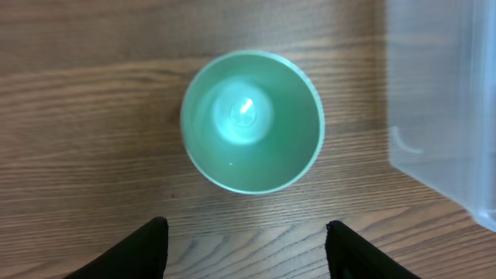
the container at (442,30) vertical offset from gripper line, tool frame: 0.06 m up
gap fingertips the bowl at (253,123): 0.13 m
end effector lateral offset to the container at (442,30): 0.17 m right
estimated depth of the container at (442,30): 0.22 m
